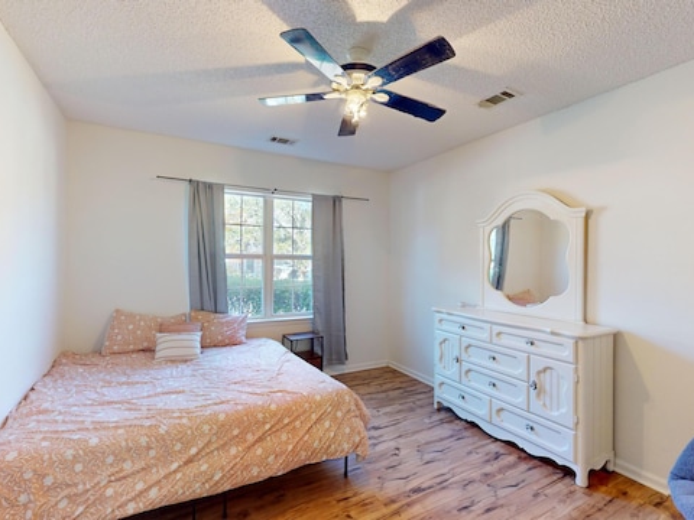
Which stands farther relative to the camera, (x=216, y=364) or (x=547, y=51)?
(x=216, y=364)

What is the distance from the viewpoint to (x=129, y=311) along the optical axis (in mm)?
3272

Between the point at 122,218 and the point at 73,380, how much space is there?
5.03ft

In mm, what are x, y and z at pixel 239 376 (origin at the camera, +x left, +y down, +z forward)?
(766, 824, 2494)

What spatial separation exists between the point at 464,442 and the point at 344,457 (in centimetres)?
105

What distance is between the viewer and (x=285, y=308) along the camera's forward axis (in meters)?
4.12

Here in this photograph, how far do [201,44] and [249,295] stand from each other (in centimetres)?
256

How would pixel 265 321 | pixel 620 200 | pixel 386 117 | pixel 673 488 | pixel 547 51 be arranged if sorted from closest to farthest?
pixel 673 488 → pixel 547 51 → pixel 620 200 → pixel 386 117 → pixel 265 321

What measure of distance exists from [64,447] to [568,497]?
2.70 meters

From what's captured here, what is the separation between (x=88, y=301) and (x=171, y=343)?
0.92 meters

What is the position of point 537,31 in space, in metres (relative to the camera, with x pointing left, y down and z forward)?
(-0.96, -1.17, 1.83)

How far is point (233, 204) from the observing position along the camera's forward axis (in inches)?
153

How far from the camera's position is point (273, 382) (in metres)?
2.37

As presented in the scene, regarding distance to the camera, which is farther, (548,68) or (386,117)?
(386,117)

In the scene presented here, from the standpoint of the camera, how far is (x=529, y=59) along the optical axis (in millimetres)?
2089

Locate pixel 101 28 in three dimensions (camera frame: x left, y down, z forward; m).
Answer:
(1.27, -1.19, 1.81)

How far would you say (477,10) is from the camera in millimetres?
1677

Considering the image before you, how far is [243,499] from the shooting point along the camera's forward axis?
2.06 m

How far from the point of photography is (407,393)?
3695 millimetres

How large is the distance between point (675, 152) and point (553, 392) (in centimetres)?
166

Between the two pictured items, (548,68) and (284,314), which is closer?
(548,68)

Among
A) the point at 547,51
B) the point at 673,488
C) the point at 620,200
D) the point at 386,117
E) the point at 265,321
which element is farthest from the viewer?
the point at 265,321

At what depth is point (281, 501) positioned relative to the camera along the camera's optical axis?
204 cm
